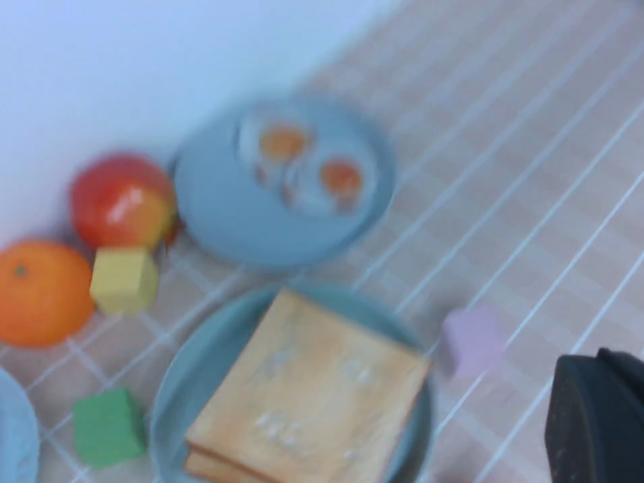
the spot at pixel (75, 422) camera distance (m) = 0.385
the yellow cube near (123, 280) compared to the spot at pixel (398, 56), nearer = yellow cube near (123, 280)
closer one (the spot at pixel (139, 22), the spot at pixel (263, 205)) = spot at pixel (139, 22)
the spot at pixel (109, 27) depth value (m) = 0.430
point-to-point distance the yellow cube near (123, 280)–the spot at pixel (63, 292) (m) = 0.040
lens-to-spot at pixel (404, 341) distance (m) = 0.420
